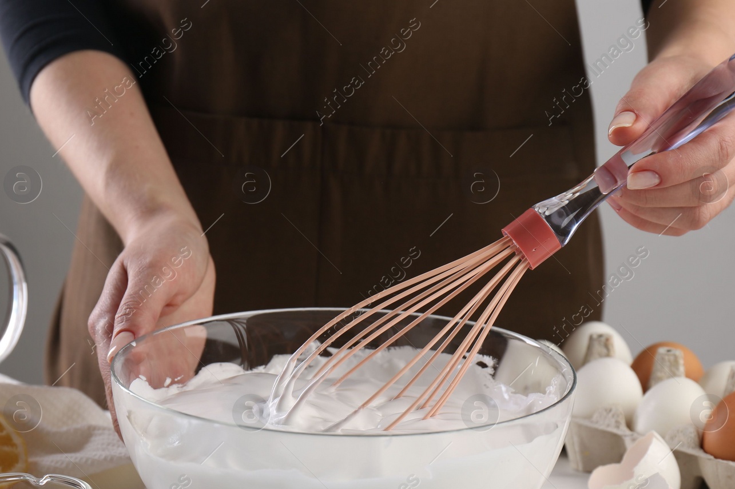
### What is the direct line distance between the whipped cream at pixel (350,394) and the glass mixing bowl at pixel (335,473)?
around 12.6 cm

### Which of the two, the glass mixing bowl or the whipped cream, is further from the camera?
the whipped cream

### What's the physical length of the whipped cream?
around 21.7 cm

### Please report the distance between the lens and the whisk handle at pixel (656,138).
around 62.1 cm

